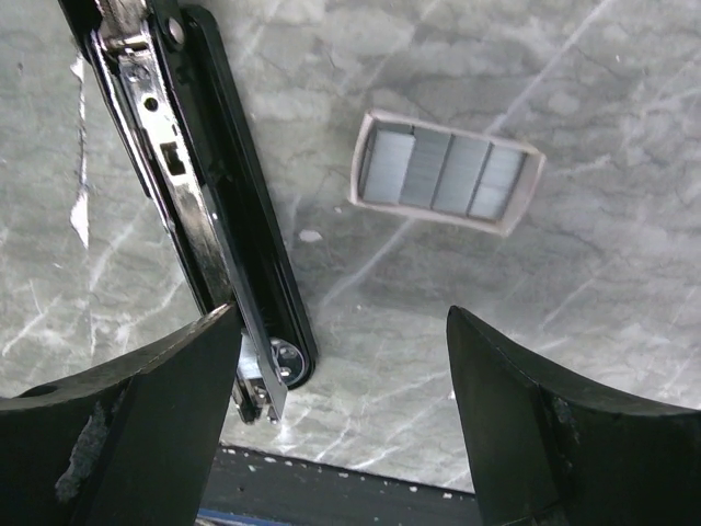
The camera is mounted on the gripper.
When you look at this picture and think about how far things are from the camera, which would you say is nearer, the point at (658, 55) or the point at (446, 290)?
The point at (658, 55), I think.
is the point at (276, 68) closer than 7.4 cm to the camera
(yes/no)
no
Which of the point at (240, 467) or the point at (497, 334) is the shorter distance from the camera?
It looks like the point at (497, 334) is nearer.
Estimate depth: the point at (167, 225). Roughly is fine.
Maybe 14 cm.
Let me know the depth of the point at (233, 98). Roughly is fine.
14 cm or so.
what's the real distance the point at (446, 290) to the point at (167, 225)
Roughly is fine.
Estimated: 11 cm.
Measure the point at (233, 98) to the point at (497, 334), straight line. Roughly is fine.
Approximately 11 cm.
